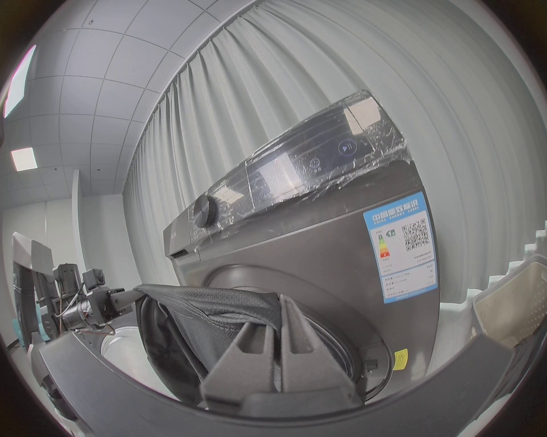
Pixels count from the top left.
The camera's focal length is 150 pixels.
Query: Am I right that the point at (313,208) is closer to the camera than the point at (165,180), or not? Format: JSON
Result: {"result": true}
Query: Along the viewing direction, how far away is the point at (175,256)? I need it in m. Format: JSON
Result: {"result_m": 0.376}
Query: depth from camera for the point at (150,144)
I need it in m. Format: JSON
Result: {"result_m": 1.655}
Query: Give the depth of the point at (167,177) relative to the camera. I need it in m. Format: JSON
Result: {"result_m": 1.280}
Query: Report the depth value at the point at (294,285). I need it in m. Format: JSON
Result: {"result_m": 0.198}
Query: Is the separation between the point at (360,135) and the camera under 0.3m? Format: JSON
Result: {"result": true}
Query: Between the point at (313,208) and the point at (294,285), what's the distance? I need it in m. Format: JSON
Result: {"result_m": 0.113}
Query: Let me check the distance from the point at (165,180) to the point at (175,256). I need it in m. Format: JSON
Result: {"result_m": 1.343}
